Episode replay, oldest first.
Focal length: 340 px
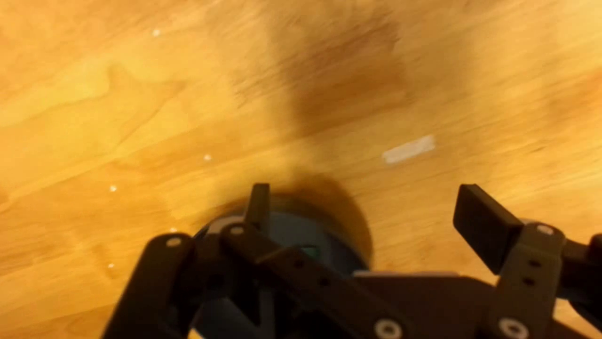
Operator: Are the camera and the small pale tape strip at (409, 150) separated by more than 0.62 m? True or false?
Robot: false
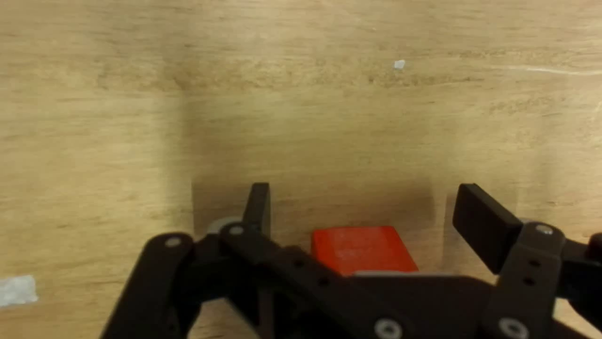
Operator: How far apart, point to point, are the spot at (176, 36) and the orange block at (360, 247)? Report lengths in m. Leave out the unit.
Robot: 0.122
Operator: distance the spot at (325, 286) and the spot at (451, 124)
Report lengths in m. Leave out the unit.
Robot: 0.120
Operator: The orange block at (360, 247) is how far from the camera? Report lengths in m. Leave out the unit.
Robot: 0.152
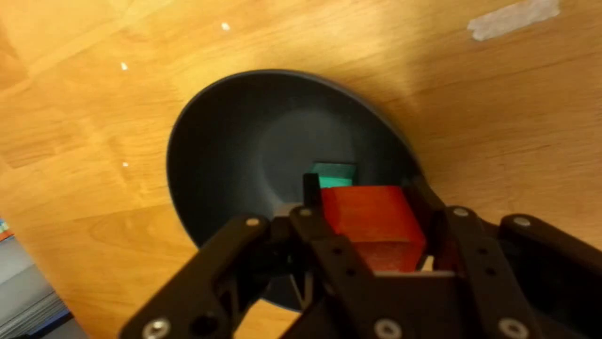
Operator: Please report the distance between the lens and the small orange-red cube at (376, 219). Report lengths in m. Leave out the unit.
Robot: 0.143
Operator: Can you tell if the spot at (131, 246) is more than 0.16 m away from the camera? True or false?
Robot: true
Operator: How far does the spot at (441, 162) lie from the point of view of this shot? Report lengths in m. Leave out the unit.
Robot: 0.233
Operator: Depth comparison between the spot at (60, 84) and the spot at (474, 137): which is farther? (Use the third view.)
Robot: spot at (60, 84)
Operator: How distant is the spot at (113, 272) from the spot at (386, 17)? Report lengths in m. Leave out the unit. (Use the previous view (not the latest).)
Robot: 0.173
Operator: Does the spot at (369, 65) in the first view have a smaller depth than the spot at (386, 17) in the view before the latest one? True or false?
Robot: false
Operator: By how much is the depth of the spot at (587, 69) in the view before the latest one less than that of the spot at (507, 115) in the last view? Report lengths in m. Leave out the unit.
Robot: 0.033
